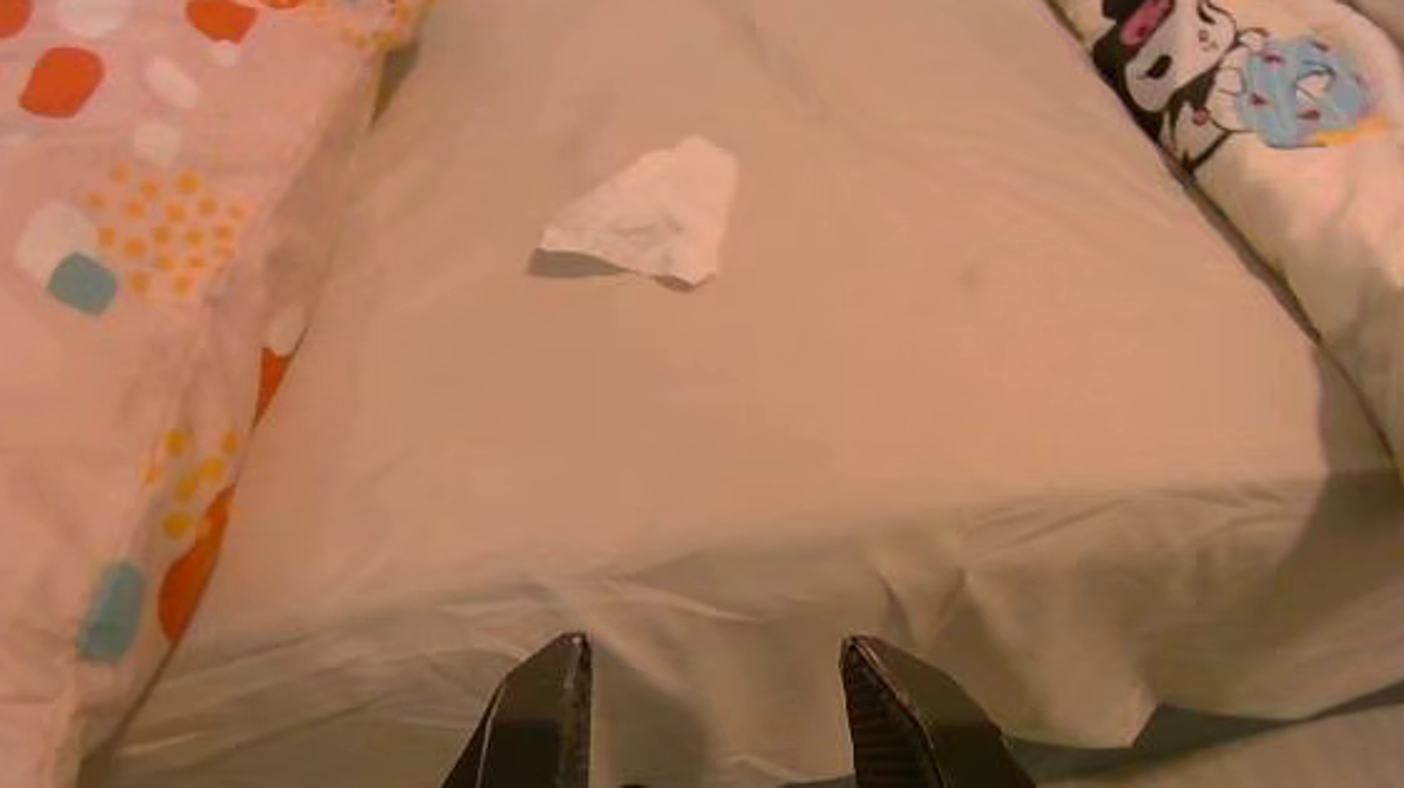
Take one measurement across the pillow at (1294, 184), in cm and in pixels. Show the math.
Actual size ≈ 11.9 cm
Opposite edges: (1238, 226), (1385, 118)
Size in pixels = √((1385 − 1238)² + (226 − 118)²) = 182 px
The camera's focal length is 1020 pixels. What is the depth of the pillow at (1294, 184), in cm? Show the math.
Depth = focal length × actual size / size in pixels = 1020 × 11.9 / 182 = 66.7 cm
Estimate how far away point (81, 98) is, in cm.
41.5
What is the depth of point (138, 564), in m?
0.369
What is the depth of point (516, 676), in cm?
10.2
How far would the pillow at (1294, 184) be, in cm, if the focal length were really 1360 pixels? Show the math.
Depth = focal length × actual size / size in pixels = 1360 × 11.9 / 182 = 88.9 cm
